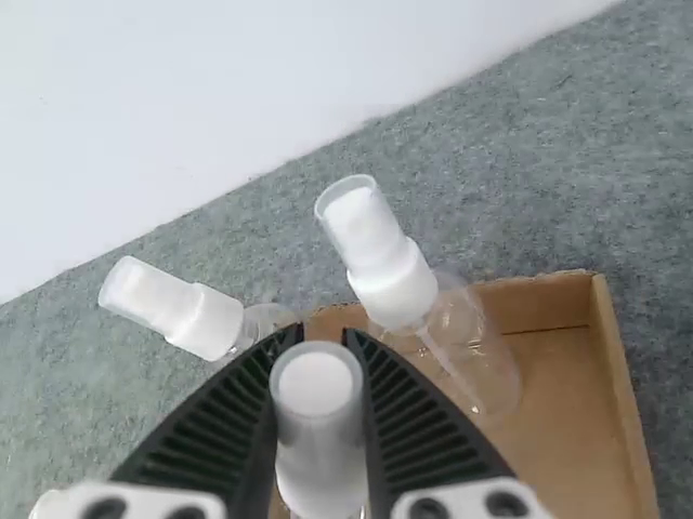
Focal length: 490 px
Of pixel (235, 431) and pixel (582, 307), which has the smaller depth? Pixel (235, 431).
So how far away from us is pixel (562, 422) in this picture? 0.287 m.
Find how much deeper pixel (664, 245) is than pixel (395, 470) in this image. 0.227 m.
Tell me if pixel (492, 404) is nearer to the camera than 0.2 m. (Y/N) N.
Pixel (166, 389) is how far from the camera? 0.448 m.
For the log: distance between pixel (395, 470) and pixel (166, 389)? 0.412 m.
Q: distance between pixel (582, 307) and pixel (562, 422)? 0.068 m.
